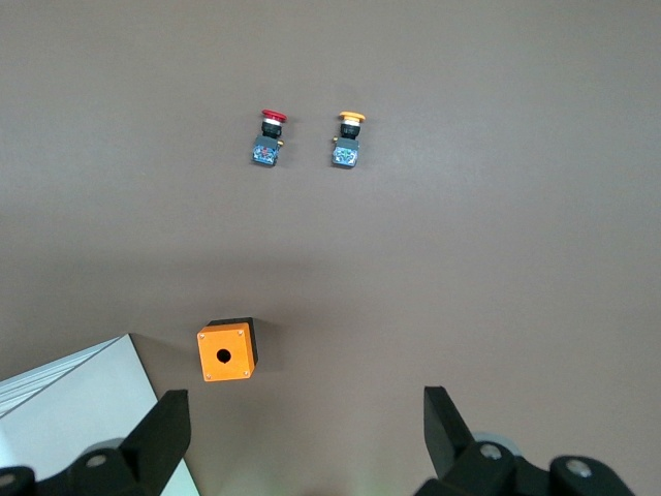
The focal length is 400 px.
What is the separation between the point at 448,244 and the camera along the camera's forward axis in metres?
0.63

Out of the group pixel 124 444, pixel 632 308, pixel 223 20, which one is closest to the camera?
pixel 124 444

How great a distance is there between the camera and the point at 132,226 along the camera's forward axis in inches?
25.02

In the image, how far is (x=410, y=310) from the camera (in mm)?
648

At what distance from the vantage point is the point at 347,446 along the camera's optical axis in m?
0.68

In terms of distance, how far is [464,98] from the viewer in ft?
1.98

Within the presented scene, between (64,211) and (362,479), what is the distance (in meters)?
0.67

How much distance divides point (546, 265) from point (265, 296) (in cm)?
45.3

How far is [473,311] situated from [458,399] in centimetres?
15.3

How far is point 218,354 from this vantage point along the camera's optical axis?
0.60 metres

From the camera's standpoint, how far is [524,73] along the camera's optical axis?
595 mm

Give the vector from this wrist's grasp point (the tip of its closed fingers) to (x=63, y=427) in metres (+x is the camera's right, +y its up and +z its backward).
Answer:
(-0.306, -0.149, -0.301)

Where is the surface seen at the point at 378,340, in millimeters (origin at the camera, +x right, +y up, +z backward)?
(75, -149, -656)

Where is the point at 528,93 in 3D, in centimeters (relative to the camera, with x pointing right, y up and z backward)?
(29.5, 23.6, -59.9)

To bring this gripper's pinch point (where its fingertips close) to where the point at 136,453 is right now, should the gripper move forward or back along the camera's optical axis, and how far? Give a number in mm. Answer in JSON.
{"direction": "back", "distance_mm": 51}

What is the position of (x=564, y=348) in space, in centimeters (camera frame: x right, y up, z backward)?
(38.1, -16.3, -65.2)

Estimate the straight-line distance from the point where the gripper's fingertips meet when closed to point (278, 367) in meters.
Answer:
0.53

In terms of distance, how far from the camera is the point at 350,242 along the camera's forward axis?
634 millimetres

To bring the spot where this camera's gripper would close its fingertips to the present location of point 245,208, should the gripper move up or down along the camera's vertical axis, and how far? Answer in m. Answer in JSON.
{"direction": "up", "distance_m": 0.125}

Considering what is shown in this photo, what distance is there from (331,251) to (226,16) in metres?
0.39

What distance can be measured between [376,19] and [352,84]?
0.10 m

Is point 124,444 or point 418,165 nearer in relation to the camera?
point 124,444

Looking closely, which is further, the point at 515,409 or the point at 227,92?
the point at 515,409

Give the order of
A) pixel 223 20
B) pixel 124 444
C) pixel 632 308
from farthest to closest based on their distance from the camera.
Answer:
pixel 632 308, pixel 223 20, pixel 124 444

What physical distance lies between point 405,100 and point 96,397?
60.8 centimetres

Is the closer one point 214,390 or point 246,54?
point 246,54

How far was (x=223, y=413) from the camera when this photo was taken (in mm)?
677
